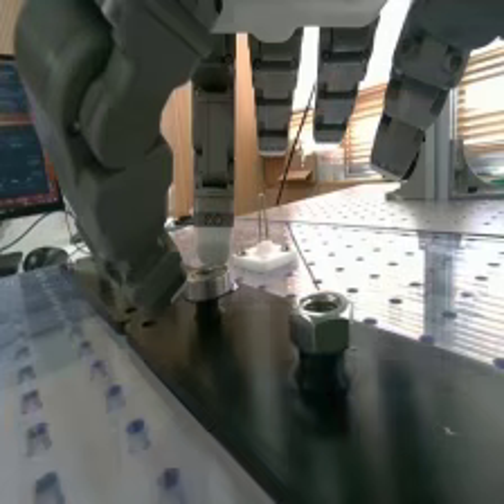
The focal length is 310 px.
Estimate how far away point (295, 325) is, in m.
0.09
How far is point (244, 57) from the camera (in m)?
3.30
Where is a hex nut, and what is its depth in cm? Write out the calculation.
Position in the image: (318, 320)
Opposite edges: (320, 293), (320, 354)
Size in the image = 354 - 293 = 61 px
Actual size ~ 1.9 cm
Distance from the camera = focal length * actual size / size in the image = 310 * 1.9 / 61 = 9.7 cm
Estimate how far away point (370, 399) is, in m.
0.09
